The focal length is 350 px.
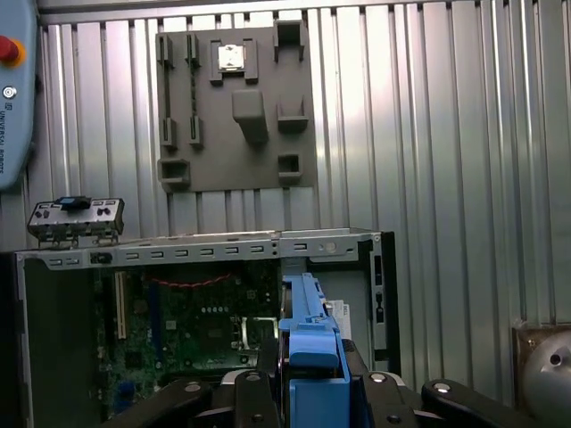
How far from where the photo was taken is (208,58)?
0.465m

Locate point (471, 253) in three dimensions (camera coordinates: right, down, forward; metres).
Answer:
(0.256, 0.048, 0.483)

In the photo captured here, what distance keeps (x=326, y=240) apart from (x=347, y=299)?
61 mm

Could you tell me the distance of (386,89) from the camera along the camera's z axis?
1.586 feet

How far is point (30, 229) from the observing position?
13.72 inches

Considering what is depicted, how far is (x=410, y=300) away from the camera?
0.483m

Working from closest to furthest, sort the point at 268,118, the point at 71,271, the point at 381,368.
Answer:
1. the point at 381,368
2. the point at 71,271
3. the point at 268,118

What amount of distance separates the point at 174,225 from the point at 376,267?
0.290 meters

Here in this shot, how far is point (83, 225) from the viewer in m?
0.348

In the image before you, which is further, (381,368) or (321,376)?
(381,368)

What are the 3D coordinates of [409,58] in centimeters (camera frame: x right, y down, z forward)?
(17.1, -22.2, 48.4)

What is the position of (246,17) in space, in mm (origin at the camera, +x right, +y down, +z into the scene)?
(-54, -280, 486)

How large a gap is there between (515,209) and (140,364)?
54.9 centimetres

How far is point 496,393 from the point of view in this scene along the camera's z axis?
0.483m

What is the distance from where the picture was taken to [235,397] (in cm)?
9.9

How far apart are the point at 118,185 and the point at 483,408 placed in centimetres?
49.1

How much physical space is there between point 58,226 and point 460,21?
564mm

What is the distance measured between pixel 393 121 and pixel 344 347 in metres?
0.410

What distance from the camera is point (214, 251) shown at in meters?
0.308

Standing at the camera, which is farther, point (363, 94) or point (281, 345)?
point (363, 94)

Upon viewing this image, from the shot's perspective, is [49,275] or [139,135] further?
[139,135]

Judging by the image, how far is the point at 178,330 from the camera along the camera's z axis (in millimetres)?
462

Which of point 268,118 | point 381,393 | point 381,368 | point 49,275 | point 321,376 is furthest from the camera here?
point 268,118
